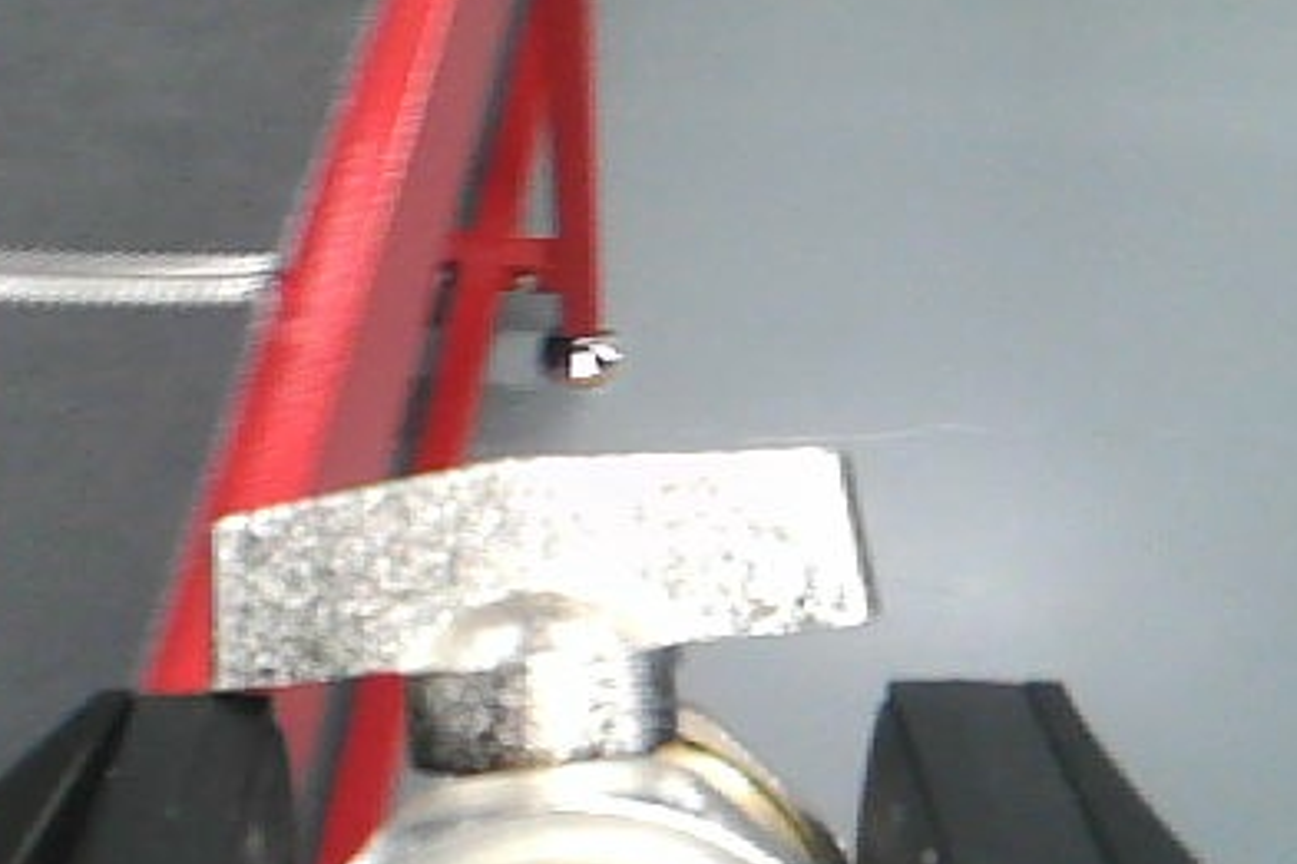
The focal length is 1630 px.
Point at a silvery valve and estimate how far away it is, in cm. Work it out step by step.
Location: (534, 587)
Endpoints: (528, 462), (555, 762)
Apparent span = sqrt((555 - 528)**2 + (762 - 462)**2) = 301 px
Actual span ~ 2.2 cm
Distance from the camera = focal length * actual span / apparent span = 1630 * 2.2 / 301 = 11.9 cm
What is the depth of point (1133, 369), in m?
1.542
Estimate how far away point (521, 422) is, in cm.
154.5
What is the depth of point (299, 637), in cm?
13.9
